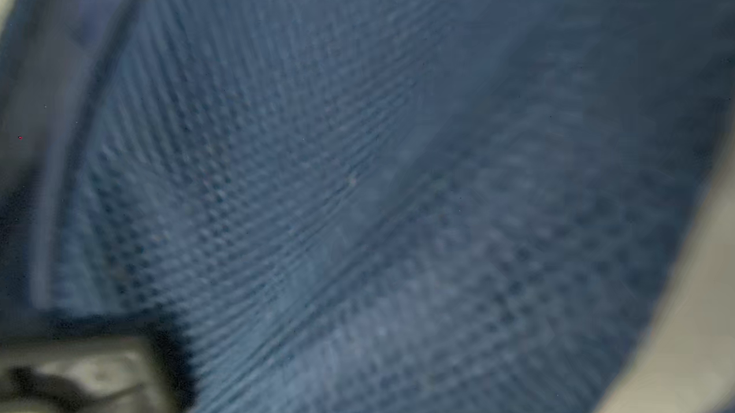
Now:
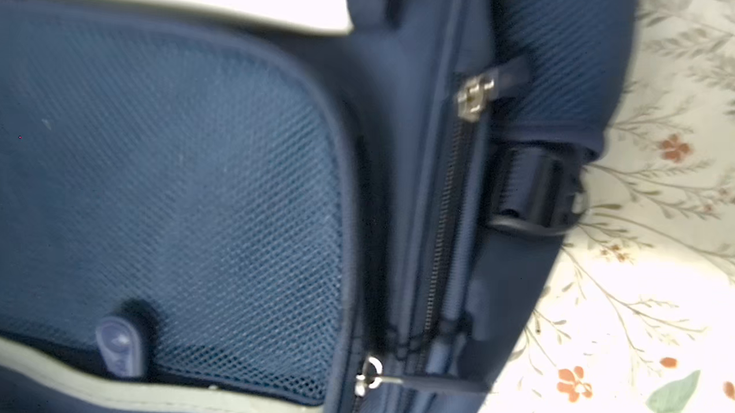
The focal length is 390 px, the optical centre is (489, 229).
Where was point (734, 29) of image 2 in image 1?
out of view
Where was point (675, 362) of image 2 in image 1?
out of view
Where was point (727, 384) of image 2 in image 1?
out of view
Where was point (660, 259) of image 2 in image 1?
out of view
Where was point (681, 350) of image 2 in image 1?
out of view
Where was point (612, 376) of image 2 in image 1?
out of view
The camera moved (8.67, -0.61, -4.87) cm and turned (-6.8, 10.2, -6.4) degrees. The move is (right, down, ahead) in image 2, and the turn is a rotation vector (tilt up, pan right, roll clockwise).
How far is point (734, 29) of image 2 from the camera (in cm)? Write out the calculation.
In image 1: out of view, so can't triangulate
Depth ≈ 19.9 cm
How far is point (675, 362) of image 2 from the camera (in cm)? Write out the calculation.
In image 1: out of view, so can't triangulate
Depth ≈ 19.9 cm
